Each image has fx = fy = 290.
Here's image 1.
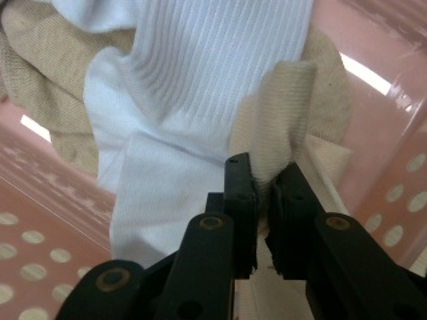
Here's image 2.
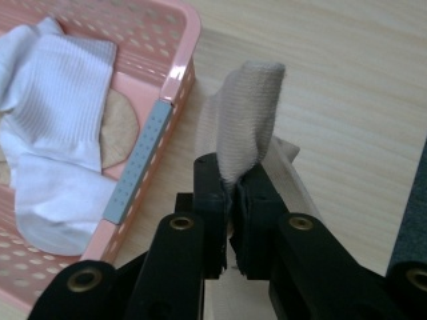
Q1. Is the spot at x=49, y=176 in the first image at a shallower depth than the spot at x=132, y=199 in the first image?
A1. no

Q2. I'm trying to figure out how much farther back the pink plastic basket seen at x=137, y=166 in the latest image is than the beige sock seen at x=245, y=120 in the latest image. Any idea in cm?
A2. 8.3

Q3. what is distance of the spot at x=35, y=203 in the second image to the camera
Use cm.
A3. 23.7

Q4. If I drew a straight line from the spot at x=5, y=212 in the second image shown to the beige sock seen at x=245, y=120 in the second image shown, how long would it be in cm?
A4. 26.2

